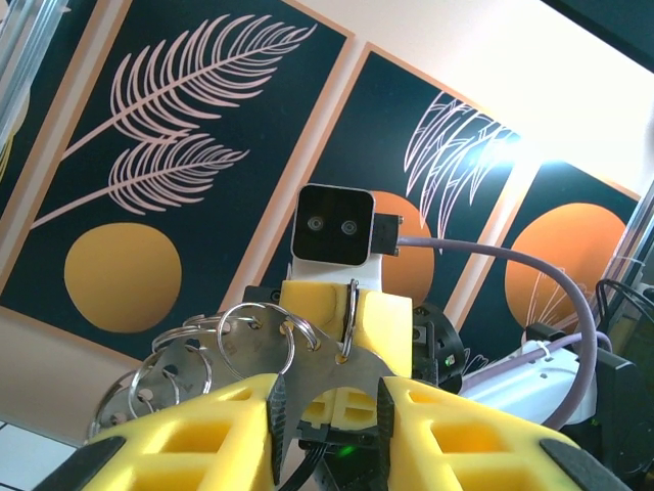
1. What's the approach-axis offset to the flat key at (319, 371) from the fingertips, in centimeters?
3 centimeters
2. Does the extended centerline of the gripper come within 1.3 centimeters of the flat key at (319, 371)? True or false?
false
